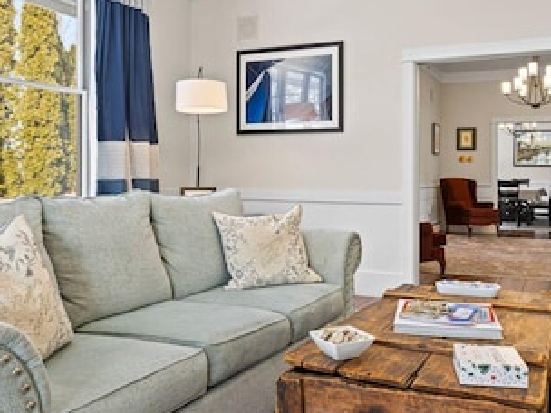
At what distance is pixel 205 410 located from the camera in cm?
183

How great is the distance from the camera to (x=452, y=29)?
4.19 m

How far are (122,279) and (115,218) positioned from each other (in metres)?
0.28

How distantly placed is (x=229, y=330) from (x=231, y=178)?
337cm

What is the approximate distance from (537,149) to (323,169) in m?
8.78

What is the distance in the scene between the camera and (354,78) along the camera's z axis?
4615mm

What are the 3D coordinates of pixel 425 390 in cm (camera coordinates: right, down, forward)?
(33, 40, 118)

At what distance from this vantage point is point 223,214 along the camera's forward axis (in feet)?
9.64

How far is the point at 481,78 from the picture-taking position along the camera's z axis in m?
9.03

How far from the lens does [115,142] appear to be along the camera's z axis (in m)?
4.50

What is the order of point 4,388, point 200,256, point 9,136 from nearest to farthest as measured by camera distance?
point 4,388 < point 200,256 < point 9,136

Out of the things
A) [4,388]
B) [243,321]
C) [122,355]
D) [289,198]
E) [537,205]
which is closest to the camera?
[4,388]

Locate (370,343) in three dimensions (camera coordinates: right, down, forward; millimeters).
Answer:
(247, 348, 1395)

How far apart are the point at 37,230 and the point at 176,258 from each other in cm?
73

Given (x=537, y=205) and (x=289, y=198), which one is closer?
(x=289, y=198)

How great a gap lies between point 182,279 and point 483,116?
7.80 metres

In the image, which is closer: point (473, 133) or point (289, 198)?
point (289, 198)

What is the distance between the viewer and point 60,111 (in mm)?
4377

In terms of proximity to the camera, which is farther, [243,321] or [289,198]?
[289,198]

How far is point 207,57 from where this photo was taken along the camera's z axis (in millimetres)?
5332

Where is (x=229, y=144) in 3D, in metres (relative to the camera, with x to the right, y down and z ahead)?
(-0.41, -0.59, 5.28)

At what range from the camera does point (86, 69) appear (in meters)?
4.51

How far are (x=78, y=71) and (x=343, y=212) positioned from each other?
238 centimetres
